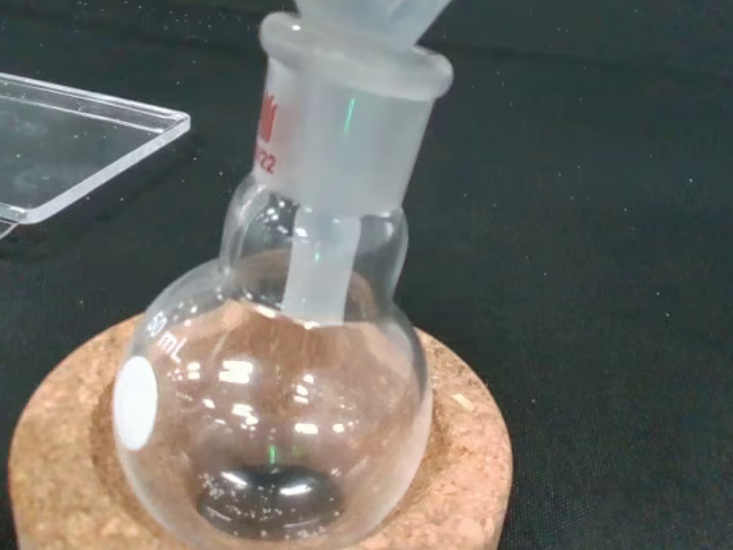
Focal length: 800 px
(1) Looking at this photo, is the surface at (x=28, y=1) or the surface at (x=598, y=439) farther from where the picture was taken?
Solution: the surface at (x=28, y=1)
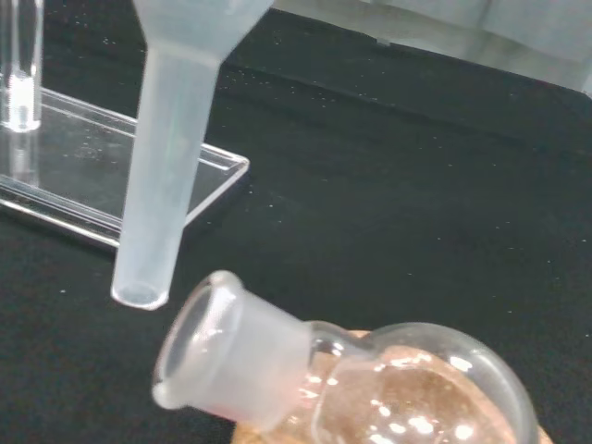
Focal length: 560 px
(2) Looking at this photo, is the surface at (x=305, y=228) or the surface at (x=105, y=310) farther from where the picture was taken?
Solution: the surface at (x=305, y=228)
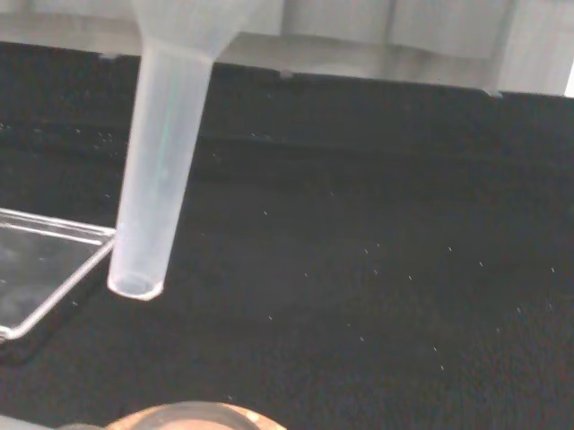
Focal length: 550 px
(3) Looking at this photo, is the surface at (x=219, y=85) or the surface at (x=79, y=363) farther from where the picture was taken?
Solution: the surface at (x=219, y=85)
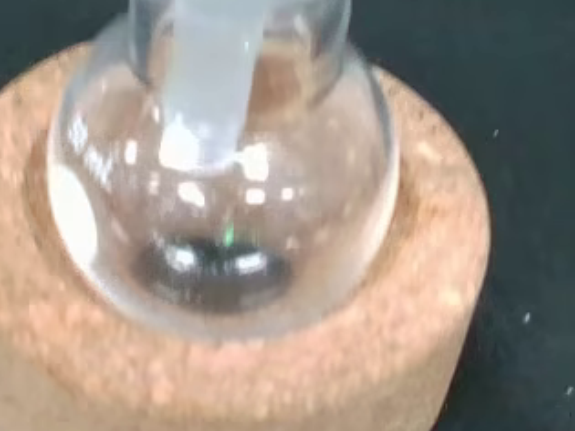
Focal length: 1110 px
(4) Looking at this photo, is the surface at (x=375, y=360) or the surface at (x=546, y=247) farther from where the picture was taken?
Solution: the surface at (x=546, y=247)
